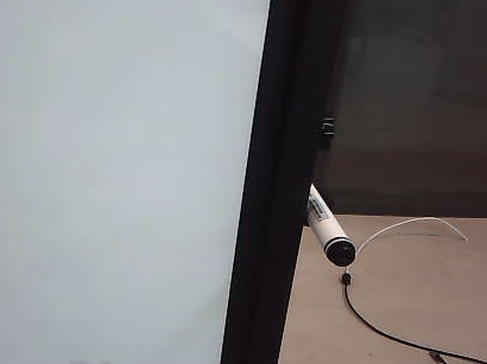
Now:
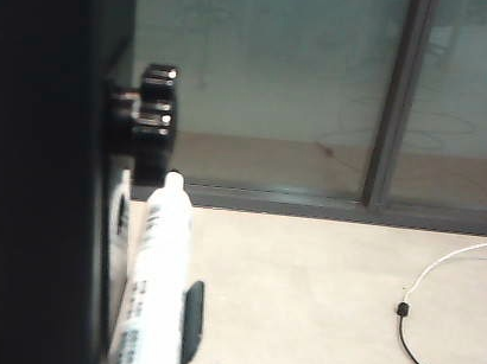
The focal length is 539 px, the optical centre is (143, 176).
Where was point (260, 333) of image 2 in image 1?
hidden
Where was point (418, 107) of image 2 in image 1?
[343, 110]
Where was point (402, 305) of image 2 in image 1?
[345, 275]
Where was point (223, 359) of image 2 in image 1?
hidden
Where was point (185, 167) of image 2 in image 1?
hidden
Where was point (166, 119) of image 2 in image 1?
moved
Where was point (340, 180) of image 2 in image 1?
hidden
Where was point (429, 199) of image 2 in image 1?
[357, 187]
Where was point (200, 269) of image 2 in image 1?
hidden
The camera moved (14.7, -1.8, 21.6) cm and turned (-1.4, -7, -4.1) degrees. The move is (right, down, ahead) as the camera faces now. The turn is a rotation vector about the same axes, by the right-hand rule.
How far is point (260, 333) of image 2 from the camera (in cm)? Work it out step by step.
Match in image 1: hidden, so can't triangulate
Depth by eye ≈ 142.0 cm
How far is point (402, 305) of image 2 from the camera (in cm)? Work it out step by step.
Match in image 1: (345, 275)
Lens distortion: small
Without the rotation = (345, 275) rotated by (1.4, 7, 4.1) degrees = (415, 284)
Shift in y = 284 − 305 = -21 px
Pixels from centre = 284 − 176 = 108 px
Depth = (focal length × move down − pixels from centre × move ahead) / shift = (539 × (-1.8) − 108 × 21.6) / (-21) = (-970.2 − 2332.8) / (-21) = -3303 / (-21) = 157.3 cm
